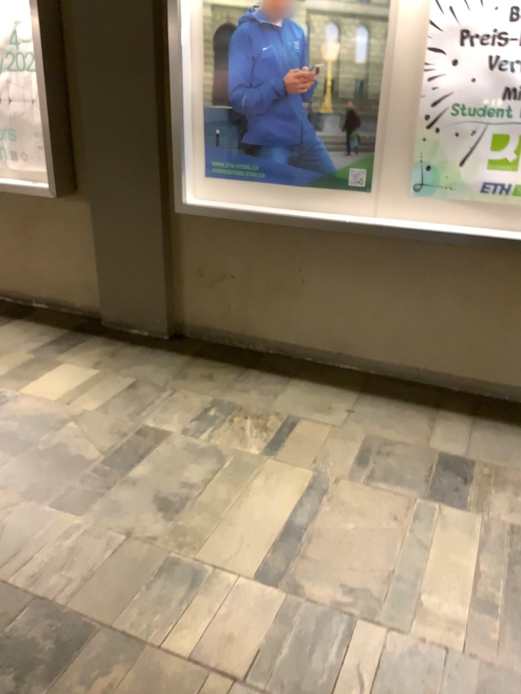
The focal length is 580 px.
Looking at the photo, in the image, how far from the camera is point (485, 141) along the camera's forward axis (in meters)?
2.33

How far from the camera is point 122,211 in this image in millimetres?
3117

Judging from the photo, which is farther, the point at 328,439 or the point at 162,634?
the point at 328,439

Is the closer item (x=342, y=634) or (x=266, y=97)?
(x=342, y=634)

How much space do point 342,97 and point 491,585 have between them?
1.96 m

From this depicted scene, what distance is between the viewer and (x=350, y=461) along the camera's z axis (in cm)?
225

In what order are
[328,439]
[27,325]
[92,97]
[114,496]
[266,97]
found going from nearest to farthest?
[114,496], [328,439], [266,97], [92,97], [27,325]

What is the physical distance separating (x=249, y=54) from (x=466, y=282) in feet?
4.61

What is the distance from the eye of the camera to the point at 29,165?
3.41 meters

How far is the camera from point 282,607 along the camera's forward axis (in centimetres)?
161

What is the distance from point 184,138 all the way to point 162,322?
1005 mm

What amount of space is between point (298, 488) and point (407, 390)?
36.8 inches

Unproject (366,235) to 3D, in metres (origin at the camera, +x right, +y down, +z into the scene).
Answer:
(0.50, -0.48, 2.72)

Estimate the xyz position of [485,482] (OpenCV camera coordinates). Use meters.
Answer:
(0.83, 0.52, 2.13)

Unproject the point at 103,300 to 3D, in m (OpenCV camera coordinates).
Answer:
(-0.91, -0.23, 3.41)

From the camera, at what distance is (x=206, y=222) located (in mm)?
3033

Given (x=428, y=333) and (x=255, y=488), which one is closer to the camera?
(x=255, y=488)

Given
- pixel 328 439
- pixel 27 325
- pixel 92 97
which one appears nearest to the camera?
pixel 328 439

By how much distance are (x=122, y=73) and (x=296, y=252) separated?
1207 millimetres

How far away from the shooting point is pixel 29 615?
1570 mm

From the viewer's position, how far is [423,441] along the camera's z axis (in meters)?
2.38

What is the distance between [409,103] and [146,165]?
1.31 metres

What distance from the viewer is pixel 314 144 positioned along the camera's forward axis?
2.62m
